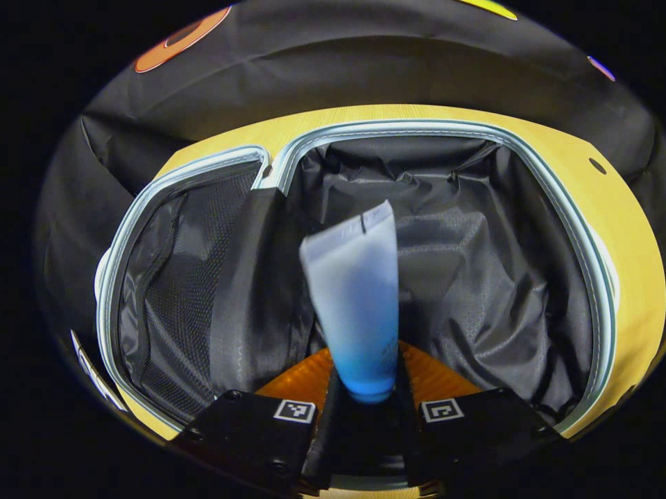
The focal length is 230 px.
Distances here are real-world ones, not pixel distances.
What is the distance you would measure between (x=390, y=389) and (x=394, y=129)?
21.8 cm

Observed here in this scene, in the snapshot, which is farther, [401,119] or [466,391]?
[401,119]

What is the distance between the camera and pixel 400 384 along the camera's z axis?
0.084 m

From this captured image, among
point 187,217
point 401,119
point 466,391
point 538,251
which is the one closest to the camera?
point 466,391

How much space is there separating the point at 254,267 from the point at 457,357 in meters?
0.144

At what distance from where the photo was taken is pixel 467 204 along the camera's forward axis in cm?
16.5

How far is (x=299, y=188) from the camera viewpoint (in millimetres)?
167

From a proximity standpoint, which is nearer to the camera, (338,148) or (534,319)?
(534,319)

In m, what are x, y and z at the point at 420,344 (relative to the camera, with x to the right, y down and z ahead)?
(0.057, 0.074, 0.128)

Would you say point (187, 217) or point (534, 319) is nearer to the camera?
point (534, 319)

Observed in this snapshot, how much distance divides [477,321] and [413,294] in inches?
2.13

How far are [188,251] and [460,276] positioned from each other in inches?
9.14

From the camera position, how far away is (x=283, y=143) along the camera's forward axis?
0.291 metres

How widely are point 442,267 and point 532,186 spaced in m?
0.110

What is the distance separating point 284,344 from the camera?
11.8 cm

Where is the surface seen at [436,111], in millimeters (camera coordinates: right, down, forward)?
(166, -279, 281)

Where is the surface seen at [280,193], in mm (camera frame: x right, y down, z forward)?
(-36, -42, 142)

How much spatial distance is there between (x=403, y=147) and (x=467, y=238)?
10.9cm

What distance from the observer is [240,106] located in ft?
1.020

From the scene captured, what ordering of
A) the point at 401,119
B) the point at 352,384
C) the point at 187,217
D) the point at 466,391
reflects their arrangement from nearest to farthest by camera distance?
the point at 466,391
the point at 352,384
the point at 401,119
the point at 187,217

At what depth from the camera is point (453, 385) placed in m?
0.072

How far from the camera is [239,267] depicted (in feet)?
0.377

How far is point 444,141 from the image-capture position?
0.527ft
